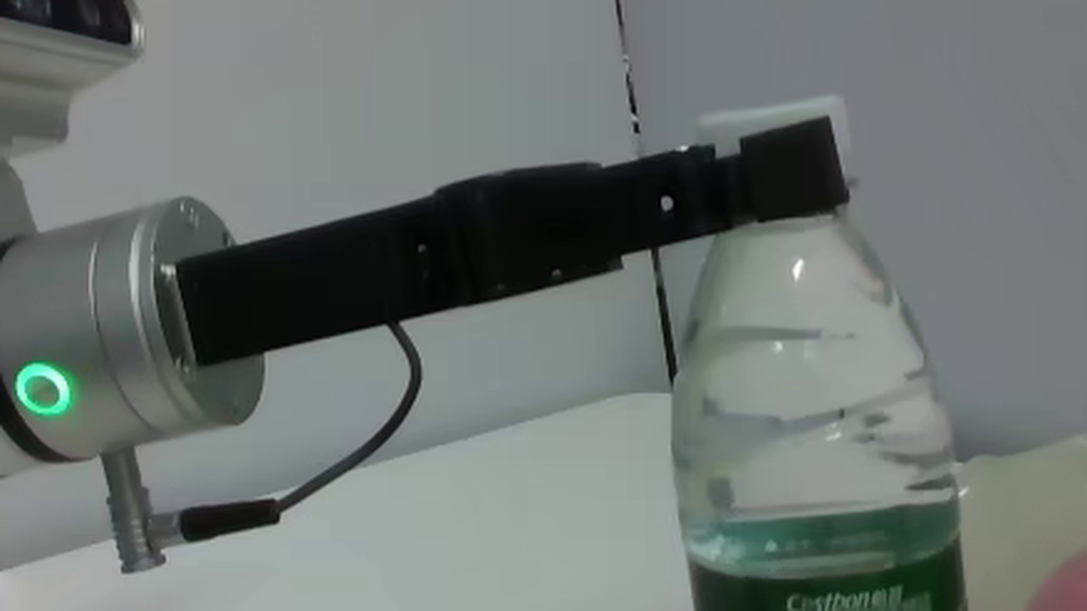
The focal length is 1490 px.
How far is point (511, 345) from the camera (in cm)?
85.1
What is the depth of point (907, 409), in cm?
31.8
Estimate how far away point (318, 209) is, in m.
0.788
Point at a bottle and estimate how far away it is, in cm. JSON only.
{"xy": [813, 453], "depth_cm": 31.1}
